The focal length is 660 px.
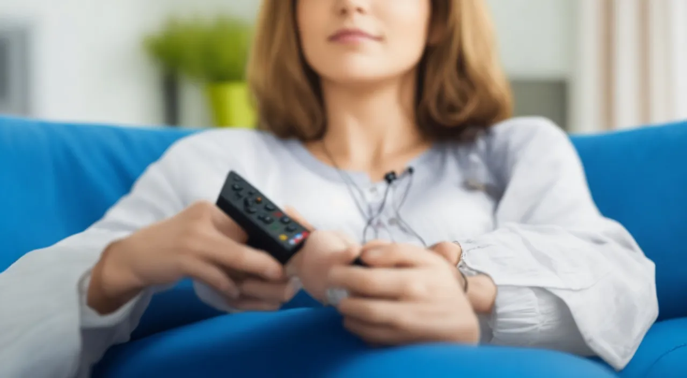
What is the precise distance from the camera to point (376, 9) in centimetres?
83

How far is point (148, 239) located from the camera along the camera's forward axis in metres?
0.54

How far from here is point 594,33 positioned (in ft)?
8.63

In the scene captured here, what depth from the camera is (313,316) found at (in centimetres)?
47

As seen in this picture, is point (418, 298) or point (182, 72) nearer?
point (418, 298)

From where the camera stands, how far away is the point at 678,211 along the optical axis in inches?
33.7

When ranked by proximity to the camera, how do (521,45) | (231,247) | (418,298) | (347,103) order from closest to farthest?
(418,298)
(231,247)
(347,103)
(521,45)

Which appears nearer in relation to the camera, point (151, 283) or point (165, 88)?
point (151, 283)

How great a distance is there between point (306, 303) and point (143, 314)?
0.20 metres

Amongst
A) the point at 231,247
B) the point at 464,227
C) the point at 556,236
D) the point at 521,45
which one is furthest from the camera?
the point at 521,45

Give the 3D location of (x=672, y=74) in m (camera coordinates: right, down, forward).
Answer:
(1.19, -0.41, 2.38)

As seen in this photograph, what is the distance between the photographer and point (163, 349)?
53 centimetres

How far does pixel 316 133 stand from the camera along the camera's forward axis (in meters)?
0.96

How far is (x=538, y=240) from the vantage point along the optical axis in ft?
1.89

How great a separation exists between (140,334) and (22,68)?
2.46 m

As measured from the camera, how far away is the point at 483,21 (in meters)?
0.96

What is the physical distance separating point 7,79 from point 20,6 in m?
0.31

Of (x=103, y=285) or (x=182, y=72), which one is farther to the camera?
(x=182, y=72)

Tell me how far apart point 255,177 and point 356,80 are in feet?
0.59

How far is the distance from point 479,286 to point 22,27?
2.74m

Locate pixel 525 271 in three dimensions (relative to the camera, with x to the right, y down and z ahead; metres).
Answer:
(0.15, 0.07, 0.54)

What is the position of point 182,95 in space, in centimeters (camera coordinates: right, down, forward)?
(-82, -48, 335)

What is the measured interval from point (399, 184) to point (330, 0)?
9.9 inches
